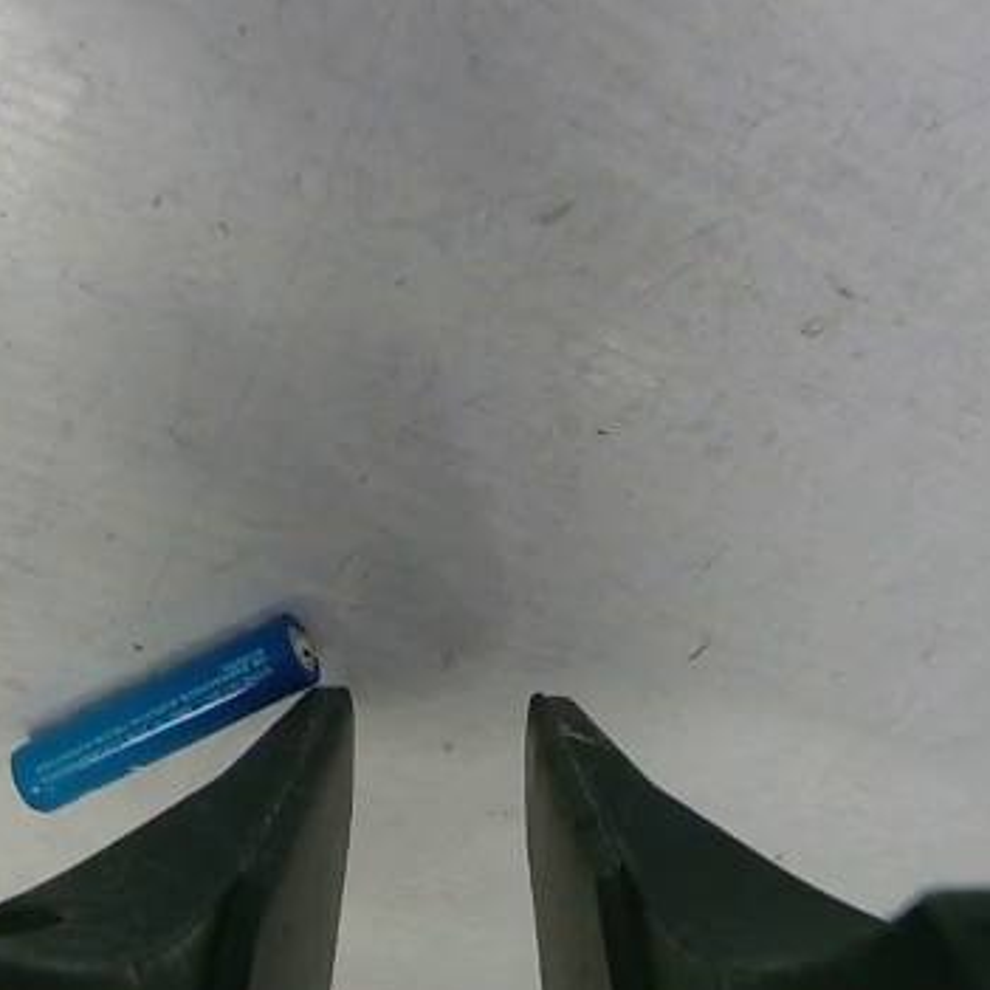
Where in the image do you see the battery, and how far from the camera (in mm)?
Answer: (162, 712), 142 mm
